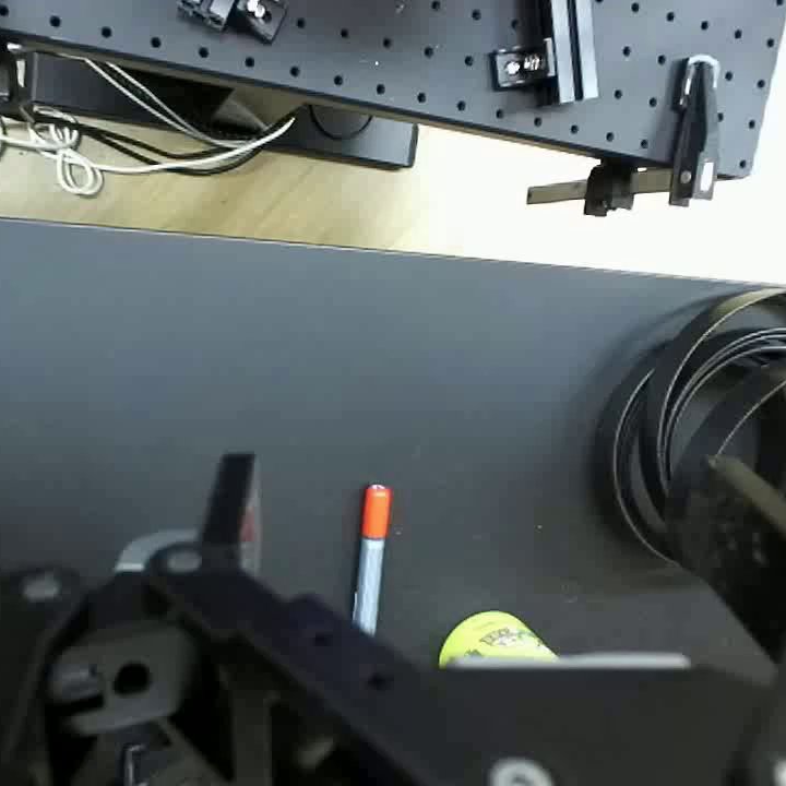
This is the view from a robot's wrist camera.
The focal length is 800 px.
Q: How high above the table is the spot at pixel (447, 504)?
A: 0.0 centimeters
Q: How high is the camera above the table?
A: 55.8 centimeters
